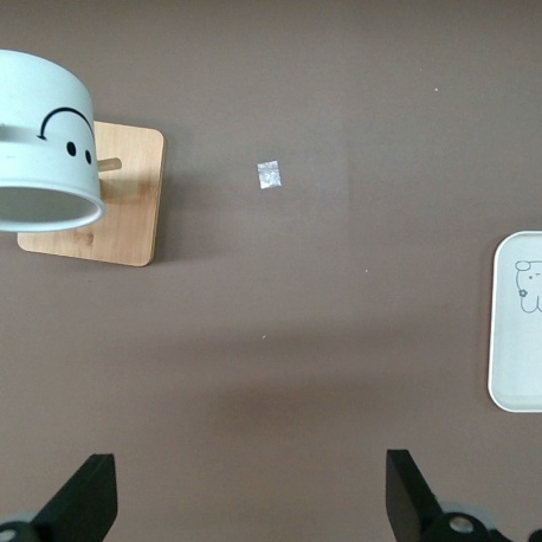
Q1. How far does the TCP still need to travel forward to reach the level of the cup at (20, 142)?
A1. About 10.6cm.

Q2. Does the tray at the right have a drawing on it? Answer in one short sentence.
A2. Yes, it has a line drawing on it.

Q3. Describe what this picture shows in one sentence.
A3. A pale cup with a simple face on it hangs over a wooden base on a brownish-grey surface, with a small shiny scrap, part of a white tray, and two black gripper fingers also in view.

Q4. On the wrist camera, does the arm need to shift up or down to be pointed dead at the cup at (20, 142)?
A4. Up.

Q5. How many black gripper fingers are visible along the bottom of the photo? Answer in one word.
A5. Two

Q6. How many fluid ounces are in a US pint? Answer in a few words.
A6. 16 US fluid ounces

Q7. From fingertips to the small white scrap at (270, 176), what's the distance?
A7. About 42.6cm.

